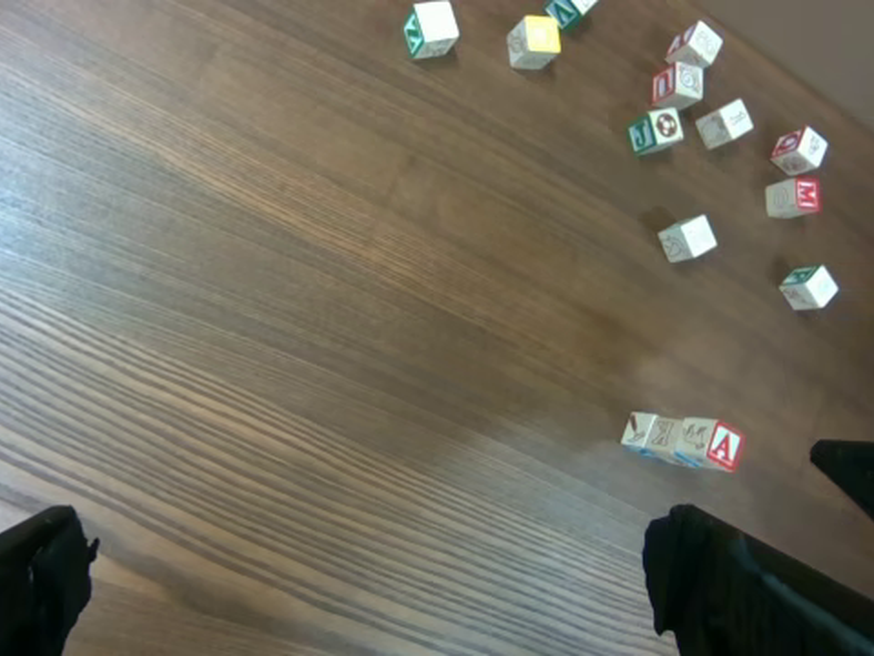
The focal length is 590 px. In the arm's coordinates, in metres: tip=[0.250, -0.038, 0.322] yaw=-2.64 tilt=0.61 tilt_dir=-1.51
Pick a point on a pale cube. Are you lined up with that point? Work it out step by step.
Pale cube: at (430, 28)
Where the gripper would land if it went straight down: (236, 418)
Error right in the image ~ 0.135 m
Error up in the image ~ 0.298 m
Image right, in the arm's axes = (cos(yaw), sin(yaw)) = (cos(-2.64), sin(-2.64)) = (-0.877, -0.481)
Image up, in the arm's axes = (-sin(yaw), cos(yaw)) = (0.481, -0.877)
Move = error right * image right + error up * image up = 0.135 * (-0.877, -0.481) + 0.298 * (0.481, -0.877) = (0.025, -0.326) m
Target = tip + move = (0.250, -0.038) + (0.025, -0.326) = (0.275, -0.364) m
Distance to move = sqrt(0.025**2 + (-0.326)**2) = 0.327 m
Lined up (within 0.02 m)? 0.327 >= 0.02, so no
